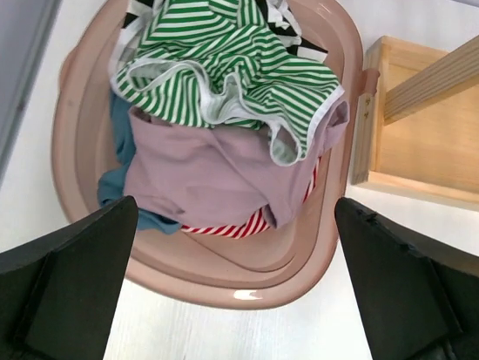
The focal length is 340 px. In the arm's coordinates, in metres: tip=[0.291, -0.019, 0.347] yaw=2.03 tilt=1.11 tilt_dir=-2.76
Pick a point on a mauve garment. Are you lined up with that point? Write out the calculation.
Mauve garment: pixel (196, 176)
Spot straight below the gripper: (206, 231)
Gap right in the picture: about -0.016 m
Gap up in the picture: about 0.058 m
Picture right, in the arm's axes = (cos(yaw), sin(yaw)) = (cos(2.03), sin(2.03)) = (-0.443, 0.896)
Picture up, in the arm's axes = (-sin(yaw), cos(yaw)) = (-0.896, -0.443)
Move = gap right * picture right + gap up * picture up = -0.016 * (-0.443, 0.896) + 0.058 * (-0.896, -0.443) = (-0.045, -0.040) m
Target = tip + move = (0.291, -0.019) + (-0.045, -0.040) = (0.246, -0.059) m
Distance to move = sqrt((-0.045)^2 + (-0.040)^2) = 0.060 m
Lined up (within 0.02 m)? 0.060 >= 0.02, so no
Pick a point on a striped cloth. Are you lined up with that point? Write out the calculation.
Striped cloth: pixel (210, 66)
Spot straight below the gripper: (206, 231)
Gap right in the picture: about -0.005 m
Gap up in the picture: about 0.184 m
Picture right, in the arm's axes = (cos(yaw), sin(yaw)) = (cos(2.03), sin(2.03)) = (-0.443, 0.896)
Picture up, in the arm's axes = (-sin(yaw), cos(yaw)) = (-0.896, -0.443)
Move = gap right * picture right + gap up * picture up = -0.005 * (-0.443, 0.896) + 0.184 * (-0.896, -0.443) = (-0.163, -0.086) m
Target = tip + move = (0.291, -0.019) + (-0.163, -0.086) = (0.128, -0.105) m
Distance to move = sqrt((-0.163)^2 + (-0.086)^2) = 0.184 m
Lined up (within 0.02 m)? 0.184 >= 0.02, so no
